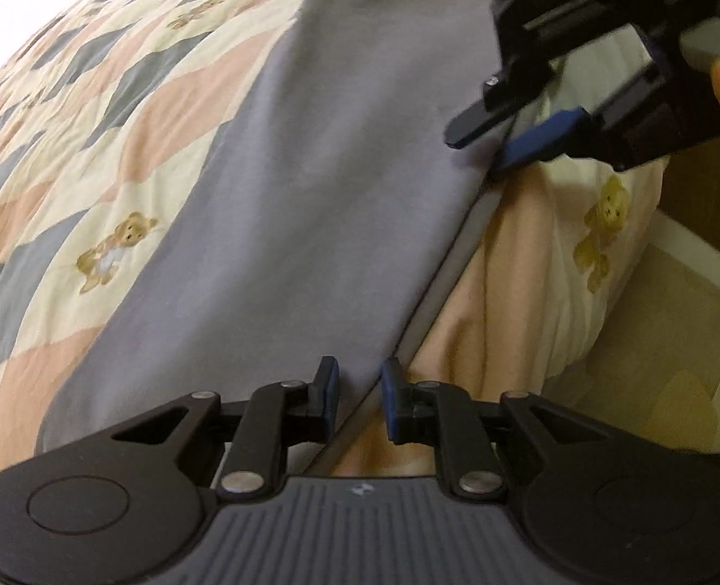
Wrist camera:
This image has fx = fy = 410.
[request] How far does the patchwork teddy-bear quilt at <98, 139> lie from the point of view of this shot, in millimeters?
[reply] 348
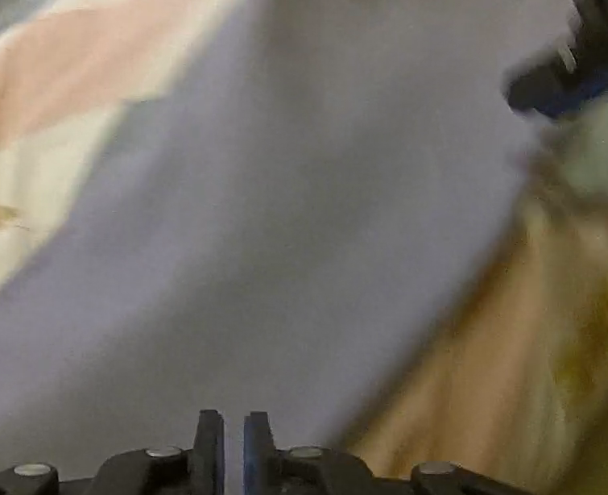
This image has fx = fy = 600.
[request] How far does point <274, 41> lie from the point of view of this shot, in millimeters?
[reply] 295
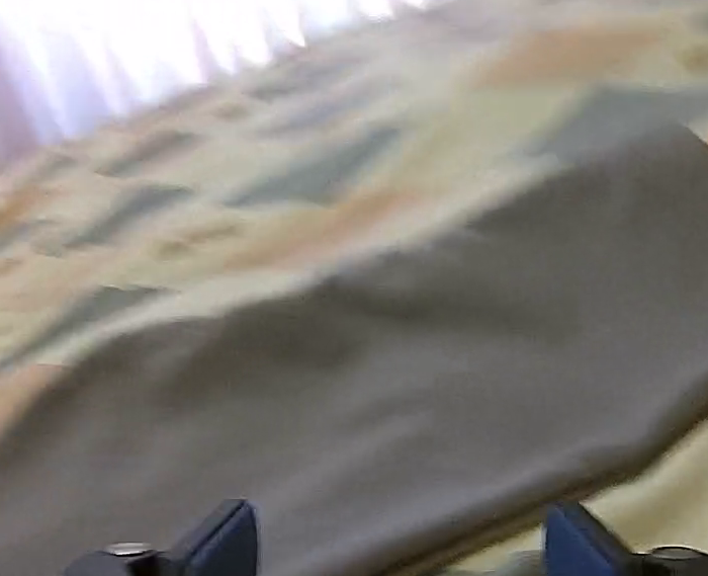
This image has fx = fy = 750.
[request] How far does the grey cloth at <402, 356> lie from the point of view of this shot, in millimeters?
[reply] 312
